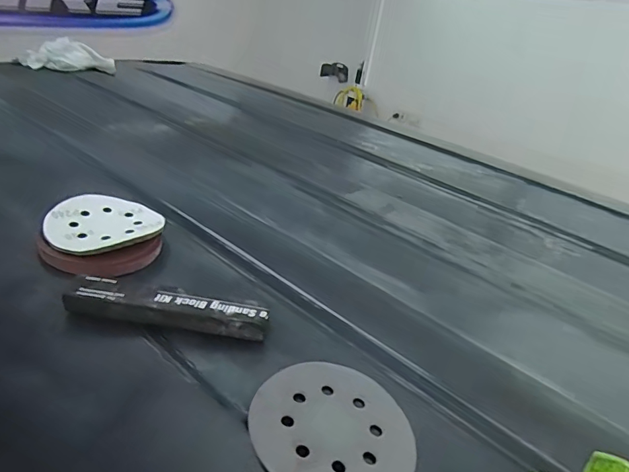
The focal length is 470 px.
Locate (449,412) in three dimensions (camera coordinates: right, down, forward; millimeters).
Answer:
(103, 136, 368)

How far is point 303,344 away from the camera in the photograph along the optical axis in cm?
40.2

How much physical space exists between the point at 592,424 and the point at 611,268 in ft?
1.05

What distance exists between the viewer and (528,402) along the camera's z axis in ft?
1.28

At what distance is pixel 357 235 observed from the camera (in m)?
0.59

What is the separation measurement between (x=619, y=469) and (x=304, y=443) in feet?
0.63

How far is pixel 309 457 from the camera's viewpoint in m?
0.31

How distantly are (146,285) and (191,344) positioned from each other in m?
0.07

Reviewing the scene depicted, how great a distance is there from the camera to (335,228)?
60.4cm

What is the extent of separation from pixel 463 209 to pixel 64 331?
56.9 centimetres

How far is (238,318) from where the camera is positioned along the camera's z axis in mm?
395

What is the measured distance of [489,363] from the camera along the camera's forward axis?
1.385 ft

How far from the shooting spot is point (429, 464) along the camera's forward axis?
329 millimetres

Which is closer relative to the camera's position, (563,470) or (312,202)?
(563,470)

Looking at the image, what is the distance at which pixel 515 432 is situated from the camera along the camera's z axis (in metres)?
0.36

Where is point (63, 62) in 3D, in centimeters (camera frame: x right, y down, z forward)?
(-63.4, -43.8, 112.3)

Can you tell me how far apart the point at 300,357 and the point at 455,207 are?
42.4 cm

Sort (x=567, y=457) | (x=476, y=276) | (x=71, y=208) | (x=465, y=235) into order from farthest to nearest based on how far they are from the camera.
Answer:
(x=465, y=235)
(x=476, y=276)
(x=71, y=208)
(x=567, y=457)

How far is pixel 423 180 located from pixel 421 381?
47.8 centimetres

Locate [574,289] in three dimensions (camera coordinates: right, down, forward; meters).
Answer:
(0.294, 0.061, 0.558)

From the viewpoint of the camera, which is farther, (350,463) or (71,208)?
(71,208)

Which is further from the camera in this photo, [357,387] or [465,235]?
[465,235]

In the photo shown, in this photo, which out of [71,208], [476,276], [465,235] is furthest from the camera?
[465,235]
